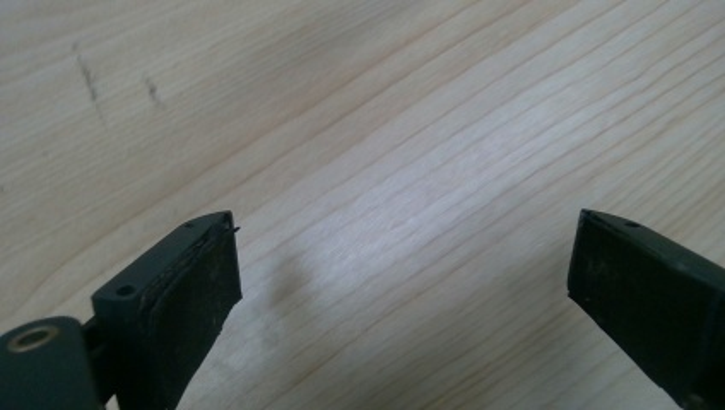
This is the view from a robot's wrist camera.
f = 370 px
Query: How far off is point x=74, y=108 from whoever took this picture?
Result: 14.0 cm.
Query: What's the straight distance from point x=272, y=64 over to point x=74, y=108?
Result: 7.8 cm.
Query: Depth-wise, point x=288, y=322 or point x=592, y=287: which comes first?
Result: Point x=592, y=287.
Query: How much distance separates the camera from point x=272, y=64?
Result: 13.8 cm.
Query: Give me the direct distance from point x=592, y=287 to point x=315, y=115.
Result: 9.8 cm.
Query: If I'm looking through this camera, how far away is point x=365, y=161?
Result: 12.5 cm.
